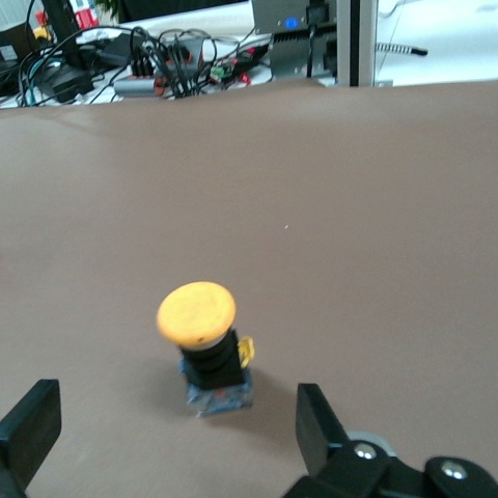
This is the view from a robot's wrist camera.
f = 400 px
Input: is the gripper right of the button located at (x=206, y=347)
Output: Nope
